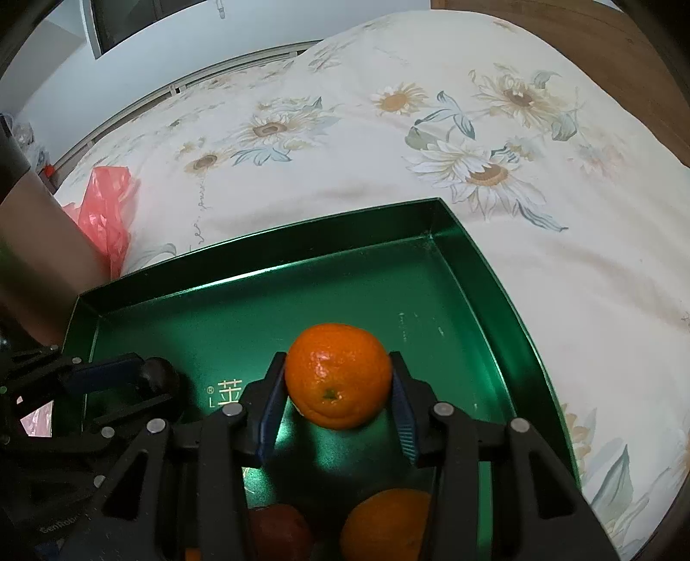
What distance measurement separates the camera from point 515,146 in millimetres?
225

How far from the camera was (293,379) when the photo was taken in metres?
0.096

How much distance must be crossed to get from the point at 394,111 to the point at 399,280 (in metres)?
0.276

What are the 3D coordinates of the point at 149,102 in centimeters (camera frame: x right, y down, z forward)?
(-128.5, -127.5, 111.7)

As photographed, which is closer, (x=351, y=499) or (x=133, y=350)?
(x=351, y=499)

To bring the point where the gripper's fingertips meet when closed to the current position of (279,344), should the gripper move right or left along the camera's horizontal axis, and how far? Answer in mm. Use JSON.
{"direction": "left", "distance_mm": 33}

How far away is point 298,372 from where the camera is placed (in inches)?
3.75

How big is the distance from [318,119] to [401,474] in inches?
15.52

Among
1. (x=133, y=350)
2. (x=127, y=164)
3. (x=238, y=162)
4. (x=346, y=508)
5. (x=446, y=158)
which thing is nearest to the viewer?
(x=346, y=508)

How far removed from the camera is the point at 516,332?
0.343 feet

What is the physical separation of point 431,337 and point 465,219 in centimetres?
10.1

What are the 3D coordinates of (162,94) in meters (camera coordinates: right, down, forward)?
(-1.175, -1.308, 1.115)

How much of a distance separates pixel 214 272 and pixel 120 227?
0.181 m

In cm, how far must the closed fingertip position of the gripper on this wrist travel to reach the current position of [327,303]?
3.9

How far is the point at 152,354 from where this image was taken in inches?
5.61

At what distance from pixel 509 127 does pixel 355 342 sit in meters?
0.336

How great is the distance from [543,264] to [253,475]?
22.2 cm

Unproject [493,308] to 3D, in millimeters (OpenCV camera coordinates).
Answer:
(81, 10, 122)

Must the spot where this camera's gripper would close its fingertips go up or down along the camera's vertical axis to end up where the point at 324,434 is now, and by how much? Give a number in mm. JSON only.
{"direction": "down", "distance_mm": 32}

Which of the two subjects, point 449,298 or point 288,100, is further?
point 288,100

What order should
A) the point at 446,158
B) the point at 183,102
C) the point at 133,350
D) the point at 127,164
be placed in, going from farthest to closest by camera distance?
the point at 183,102 → the point at 127,164 → the point at 446,158 → the point at 133,350

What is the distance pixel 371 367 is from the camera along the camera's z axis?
93 millimetres

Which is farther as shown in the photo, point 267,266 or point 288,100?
point 288,100

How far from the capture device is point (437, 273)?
16.0 centimetres

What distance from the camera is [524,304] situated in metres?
0.138

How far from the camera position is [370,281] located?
161 millimetres

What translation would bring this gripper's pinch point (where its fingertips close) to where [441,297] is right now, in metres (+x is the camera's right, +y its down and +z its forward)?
(0.060, -0.031, 0.020)
